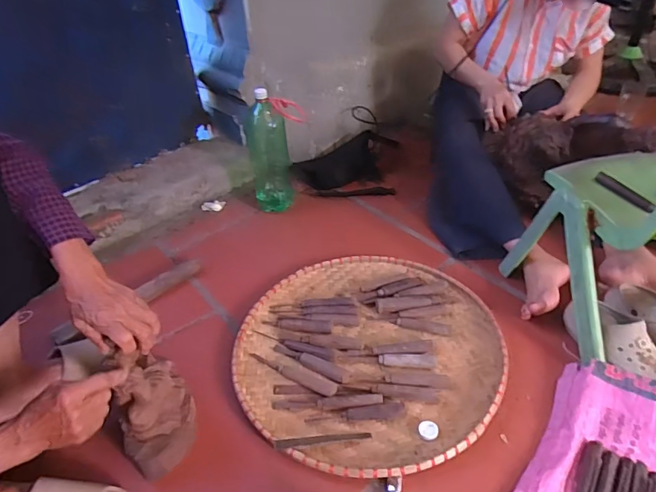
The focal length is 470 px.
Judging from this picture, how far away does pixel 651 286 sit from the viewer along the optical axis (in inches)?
37.09

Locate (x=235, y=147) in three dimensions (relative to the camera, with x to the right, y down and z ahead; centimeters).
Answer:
(-28.5, -30.2, 144.0)

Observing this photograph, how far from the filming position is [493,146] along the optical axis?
3.749 ft

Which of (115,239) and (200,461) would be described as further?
(115,239)

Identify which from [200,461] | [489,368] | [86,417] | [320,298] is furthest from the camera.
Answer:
[320,298]

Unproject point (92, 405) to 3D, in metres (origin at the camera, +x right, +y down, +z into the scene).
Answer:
(-0.308, 0.209, 0.615)

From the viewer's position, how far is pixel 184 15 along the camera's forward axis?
1.377 meters

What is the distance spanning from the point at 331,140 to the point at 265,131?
1.255ft

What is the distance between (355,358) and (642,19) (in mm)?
1863

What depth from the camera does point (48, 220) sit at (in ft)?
2.200

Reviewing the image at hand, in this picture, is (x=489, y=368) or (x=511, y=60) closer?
(x=489, y=368)

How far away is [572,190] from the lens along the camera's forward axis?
84.0 cm

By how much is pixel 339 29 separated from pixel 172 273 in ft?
2.981

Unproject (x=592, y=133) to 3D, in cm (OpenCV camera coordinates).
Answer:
(58.4, -24.7, 101.9)

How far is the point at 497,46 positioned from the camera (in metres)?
1.263

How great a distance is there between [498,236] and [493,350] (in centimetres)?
32.7

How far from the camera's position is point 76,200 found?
1.270m

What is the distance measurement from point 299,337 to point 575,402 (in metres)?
0.504

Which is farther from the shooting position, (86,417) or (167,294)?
(167,294)

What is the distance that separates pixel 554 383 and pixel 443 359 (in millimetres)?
196

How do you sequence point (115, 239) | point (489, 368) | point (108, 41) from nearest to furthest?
point (489, 368), point (115, 239), point (108, 41)

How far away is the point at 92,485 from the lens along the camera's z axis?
689mm

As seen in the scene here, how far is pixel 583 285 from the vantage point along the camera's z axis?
81.8 centimetres
